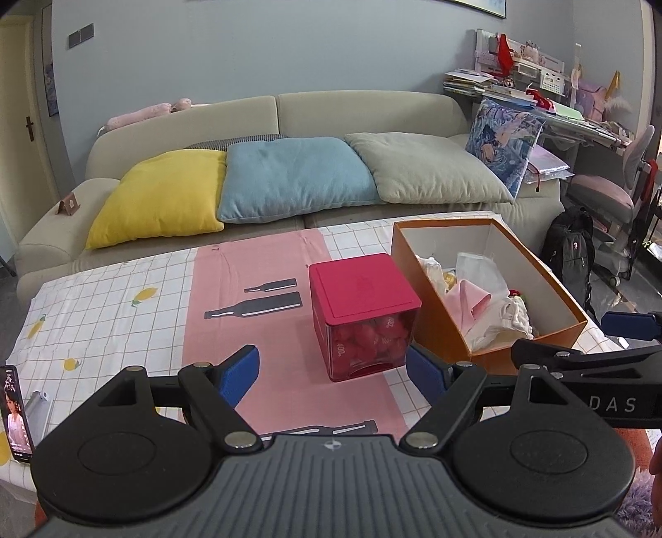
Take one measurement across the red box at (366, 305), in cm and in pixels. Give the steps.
Real size ≈ 16.2 cm
Endpoints: (358, 257), (377, 371)
Apparent size = √((377 - 358)² + (371 - 257)²) = 116 px
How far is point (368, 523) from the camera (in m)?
0.038
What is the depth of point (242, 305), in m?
0.530
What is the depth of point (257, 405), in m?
0.376
